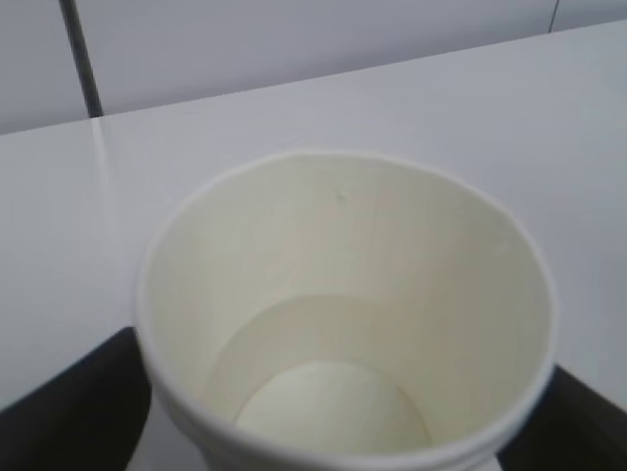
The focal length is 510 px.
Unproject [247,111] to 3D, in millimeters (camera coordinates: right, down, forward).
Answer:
(-40, -76, 313)

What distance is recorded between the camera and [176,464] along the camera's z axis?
14.7 centimetres

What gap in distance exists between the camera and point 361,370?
0.566ft

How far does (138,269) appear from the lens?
0.672 feet

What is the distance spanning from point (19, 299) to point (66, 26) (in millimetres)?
160

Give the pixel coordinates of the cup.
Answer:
(340, 287)

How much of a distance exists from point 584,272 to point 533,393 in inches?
5.20

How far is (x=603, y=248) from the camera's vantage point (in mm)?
221

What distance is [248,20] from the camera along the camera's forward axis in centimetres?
32.1

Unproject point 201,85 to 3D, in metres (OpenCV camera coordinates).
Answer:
(-0.072, -0.098, 0.331)

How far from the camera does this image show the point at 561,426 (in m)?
0.089

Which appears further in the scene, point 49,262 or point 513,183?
point 513,183

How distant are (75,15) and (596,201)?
0.283 metres

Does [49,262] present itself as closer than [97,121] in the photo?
Yes

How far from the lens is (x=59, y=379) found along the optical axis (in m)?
0.093

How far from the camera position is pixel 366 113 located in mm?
314

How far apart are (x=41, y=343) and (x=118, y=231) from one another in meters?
0.060

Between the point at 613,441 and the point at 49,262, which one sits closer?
the point at 613,441
